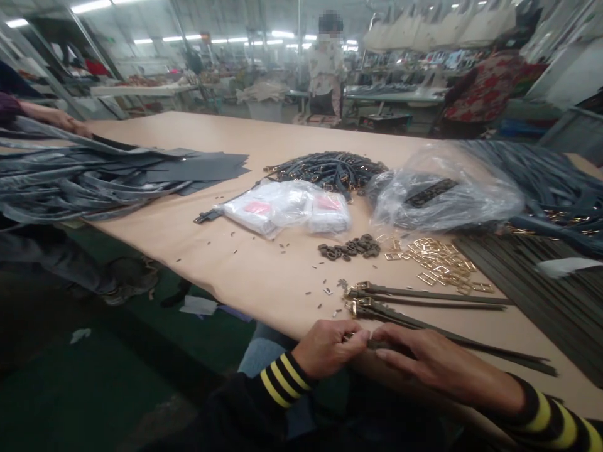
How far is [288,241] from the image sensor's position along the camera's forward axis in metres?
0.45

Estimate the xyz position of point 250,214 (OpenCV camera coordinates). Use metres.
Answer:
(-0.122, -0.037, 0.466)

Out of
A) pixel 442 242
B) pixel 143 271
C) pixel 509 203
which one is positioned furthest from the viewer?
pixel 143 271

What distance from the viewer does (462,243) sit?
44.8 cm

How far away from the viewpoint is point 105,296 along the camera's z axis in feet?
3.26

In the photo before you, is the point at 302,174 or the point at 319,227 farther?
the point at 302,174

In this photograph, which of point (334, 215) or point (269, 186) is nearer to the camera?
point (334, 215)

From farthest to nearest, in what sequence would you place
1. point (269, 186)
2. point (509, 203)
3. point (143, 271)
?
1. point (143, 271)
2. point (269, 186)
3. point (509, 203)

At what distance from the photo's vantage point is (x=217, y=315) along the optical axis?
3.195 ft

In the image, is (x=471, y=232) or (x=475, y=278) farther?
(x=471, y=232)

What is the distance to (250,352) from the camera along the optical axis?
0.33 meters

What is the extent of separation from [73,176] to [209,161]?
394 mm

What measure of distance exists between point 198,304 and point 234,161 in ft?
3.19

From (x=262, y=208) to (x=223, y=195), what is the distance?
214mm

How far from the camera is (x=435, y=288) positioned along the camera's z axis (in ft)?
1.19

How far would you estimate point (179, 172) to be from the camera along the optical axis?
2.210 feet

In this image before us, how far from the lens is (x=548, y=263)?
1.233ft

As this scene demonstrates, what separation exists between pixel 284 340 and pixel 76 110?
17.384 feet

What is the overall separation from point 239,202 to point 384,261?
386 mm

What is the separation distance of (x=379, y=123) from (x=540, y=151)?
1576mm

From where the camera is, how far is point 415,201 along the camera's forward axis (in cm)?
52.7

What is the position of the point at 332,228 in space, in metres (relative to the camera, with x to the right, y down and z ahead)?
(0.069, 0.006, 0.449)

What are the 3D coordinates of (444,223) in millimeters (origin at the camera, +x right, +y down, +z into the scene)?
(296, -7, 430)
